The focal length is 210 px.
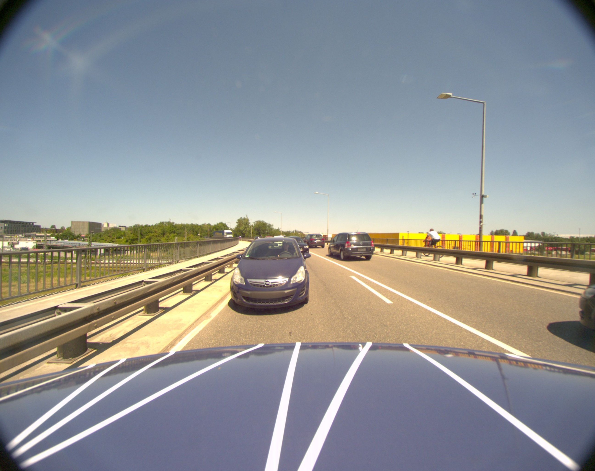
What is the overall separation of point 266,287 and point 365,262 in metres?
9.21

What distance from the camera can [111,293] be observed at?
541 centimetres

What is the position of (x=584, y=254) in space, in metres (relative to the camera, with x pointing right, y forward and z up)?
(9.78, 7.07, -0.65)

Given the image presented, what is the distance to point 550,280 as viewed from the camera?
6.46m

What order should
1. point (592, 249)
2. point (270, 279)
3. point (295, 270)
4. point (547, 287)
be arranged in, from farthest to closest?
point (592, 249) → point (547, 287) → point (295, 270) → point (270, 279)

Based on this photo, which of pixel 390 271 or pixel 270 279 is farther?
pixel 390 271

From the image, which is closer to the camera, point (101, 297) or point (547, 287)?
point (101, 297)

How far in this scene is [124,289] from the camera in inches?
229

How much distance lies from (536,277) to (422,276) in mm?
3427

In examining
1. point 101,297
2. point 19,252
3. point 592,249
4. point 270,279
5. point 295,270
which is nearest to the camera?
point 270,279

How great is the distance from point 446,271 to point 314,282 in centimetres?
565

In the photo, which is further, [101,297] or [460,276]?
[460,276]

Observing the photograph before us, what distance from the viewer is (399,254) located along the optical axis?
15.4 m

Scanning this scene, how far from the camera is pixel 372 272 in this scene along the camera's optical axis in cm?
885

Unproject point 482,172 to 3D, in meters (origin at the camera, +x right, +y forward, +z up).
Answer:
(9.87, 11.12, 3.33)

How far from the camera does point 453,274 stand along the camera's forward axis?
809 centimetres

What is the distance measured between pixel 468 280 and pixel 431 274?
4.19 ft

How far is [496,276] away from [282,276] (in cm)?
783

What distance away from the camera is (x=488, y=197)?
10913 millimetres

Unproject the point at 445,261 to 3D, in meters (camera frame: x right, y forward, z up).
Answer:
(7.90, 11.14, -1.40)

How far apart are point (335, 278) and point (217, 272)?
4185mm

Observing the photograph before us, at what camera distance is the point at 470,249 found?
36.9ft

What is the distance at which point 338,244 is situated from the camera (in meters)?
12.7
